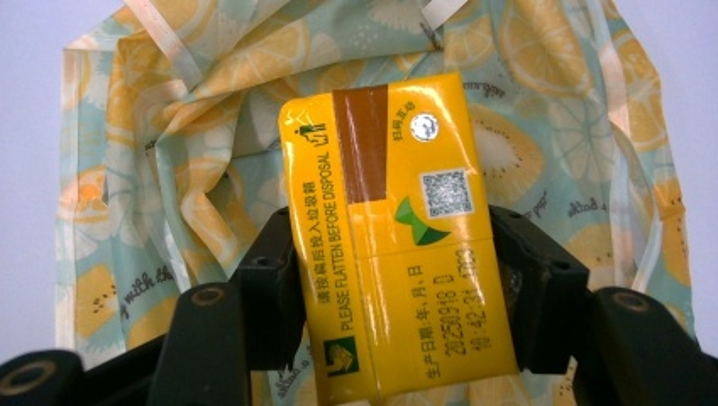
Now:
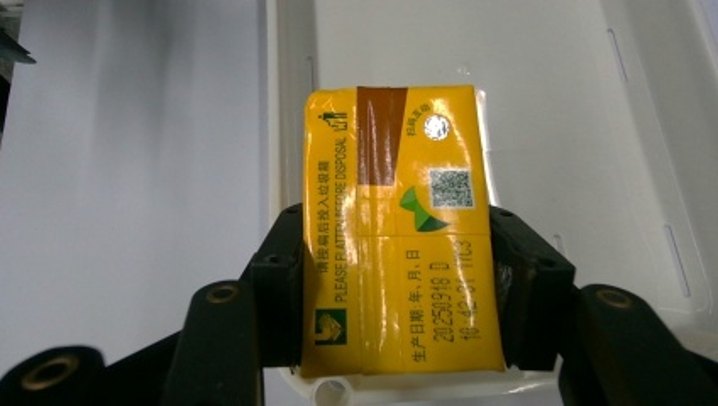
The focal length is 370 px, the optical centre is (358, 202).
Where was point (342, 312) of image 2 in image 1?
moved
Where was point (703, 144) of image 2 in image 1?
out of view
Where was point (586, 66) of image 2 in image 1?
out of view
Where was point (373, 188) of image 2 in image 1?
moved
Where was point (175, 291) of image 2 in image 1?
out of view
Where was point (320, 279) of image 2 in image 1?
moved
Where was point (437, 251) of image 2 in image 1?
moved
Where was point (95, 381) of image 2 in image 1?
on the gripper
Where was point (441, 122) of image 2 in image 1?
moved
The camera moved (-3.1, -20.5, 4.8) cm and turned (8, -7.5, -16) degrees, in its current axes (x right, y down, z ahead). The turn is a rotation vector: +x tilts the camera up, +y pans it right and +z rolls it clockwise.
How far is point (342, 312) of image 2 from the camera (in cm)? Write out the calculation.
Same point in image 1: it moved, so can't triangulate
Depth ≈ 7.6 cm
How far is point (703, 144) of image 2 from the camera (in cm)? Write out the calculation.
Same point in image 1: out of view, so can't triangulate
Depth ≈ 16.9 cm
